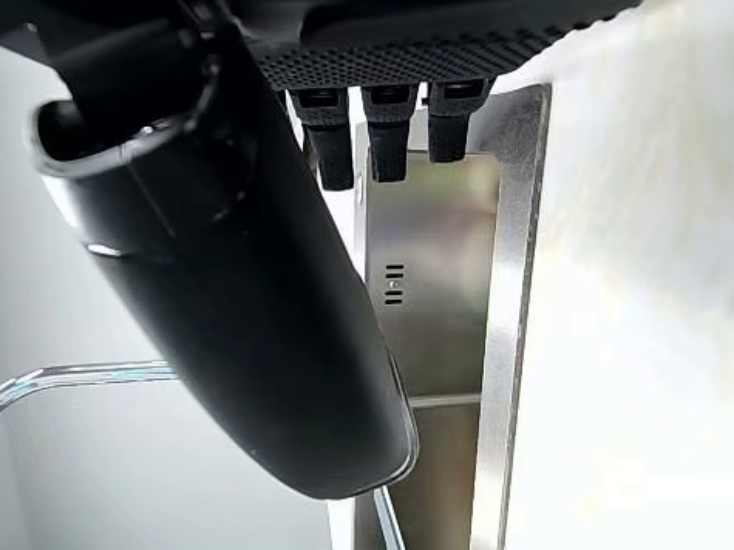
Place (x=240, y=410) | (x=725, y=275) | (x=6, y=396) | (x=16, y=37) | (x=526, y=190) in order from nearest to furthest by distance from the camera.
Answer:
1. (x=16, y=37)
2. (x=240, y=410)
3. (x=725, y=275)
4. (x=526, y=190)
5. (x=6, y=396)

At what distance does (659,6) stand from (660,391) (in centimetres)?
8.7

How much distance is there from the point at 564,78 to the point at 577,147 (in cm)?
2.4

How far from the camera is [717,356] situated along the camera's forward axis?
9.5cm

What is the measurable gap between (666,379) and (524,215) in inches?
2.84

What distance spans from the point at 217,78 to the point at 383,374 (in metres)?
0.05

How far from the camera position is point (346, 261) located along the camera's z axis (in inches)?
2.75

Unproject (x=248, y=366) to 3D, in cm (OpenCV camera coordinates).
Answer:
(-1.6, 1.2, 6.3)

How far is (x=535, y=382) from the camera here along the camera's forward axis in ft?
0.55

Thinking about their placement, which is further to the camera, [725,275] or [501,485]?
[501,485]

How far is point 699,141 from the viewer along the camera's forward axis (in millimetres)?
98

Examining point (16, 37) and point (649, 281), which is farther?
point (649, 281)

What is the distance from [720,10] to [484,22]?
6.6 centimetres

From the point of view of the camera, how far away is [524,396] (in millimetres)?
174

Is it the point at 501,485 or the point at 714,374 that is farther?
the point at 501,485

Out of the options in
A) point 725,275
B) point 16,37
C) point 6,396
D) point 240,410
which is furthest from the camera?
point 6,396

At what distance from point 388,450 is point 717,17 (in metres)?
0.10

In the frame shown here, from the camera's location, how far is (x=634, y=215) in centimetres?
11.7

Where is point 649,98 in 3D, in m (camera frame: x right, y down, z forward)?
(0.066, -0.041, 0.109)

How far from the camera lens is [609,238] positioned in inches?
4.95

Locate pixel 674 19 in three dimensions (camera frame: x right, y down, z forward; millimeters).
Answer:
(67, -55, 100)

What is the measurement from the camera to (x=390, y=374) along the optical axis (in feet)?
0.27

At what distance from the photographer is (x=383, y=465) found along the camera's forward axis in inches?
3.36
